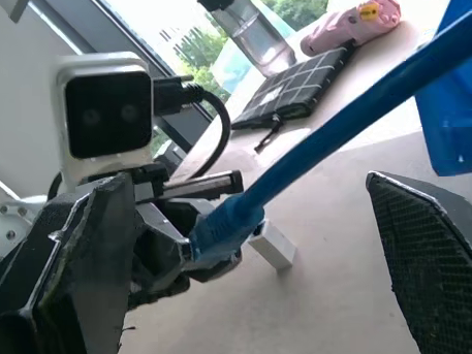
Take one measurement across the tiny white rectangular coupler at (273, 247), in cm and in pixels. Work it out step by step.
Real span ~ 2.3 cm
Edges: (265, 258), (284, 236)
Span in the image = sqrt((284 - 265)**2 + (258 - 236)**2) = 29 px
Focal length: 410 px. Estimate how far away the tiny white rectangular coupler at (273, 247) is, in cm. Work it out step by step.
Depth = focal length * real span / span in the image = 410 * 2.3 / 29 = 32.5 cm
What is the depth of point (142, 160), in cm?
22.0
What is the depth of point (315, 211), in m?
0.34
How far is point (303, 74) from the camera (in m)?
0.59
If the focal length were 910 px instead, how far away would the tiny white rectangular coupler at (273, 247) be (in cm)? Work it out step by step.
Depth = focal length * real span / span in the image = 910 * 2.3 / 29 = 72.2 cm
